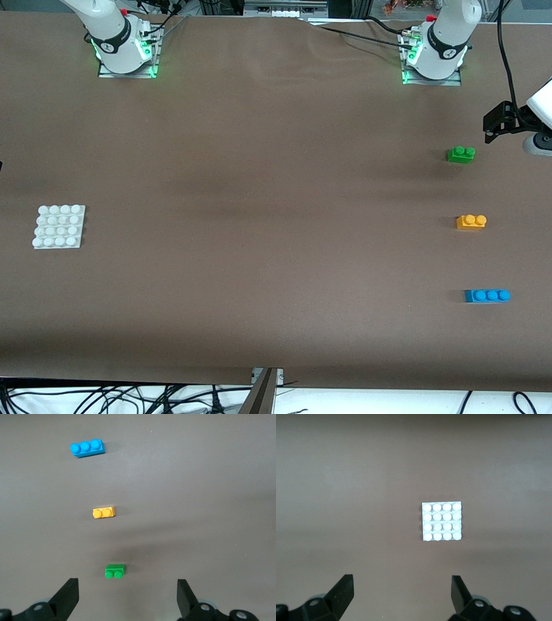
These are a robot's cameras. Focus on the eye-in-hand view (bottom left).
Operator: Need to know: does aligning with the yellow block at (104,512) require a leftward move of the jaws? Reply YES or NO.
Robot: YES
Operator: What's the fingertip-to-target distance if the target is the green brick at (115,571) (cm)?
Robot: 43.4
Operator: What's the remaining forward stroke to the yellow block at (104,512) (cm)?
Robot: 37.8
